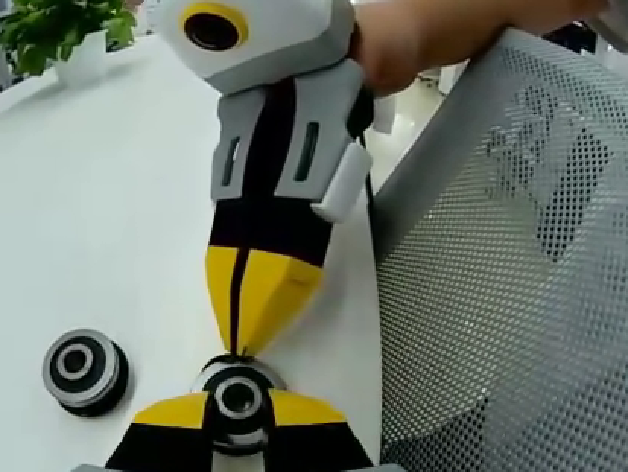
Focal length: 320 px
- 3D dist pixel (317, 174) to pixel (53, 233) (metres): 0.217
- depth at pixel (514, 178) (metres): 0.163
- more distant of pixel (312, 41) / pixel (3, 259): pixel (3, 259)
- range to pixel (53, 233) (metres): 0.193
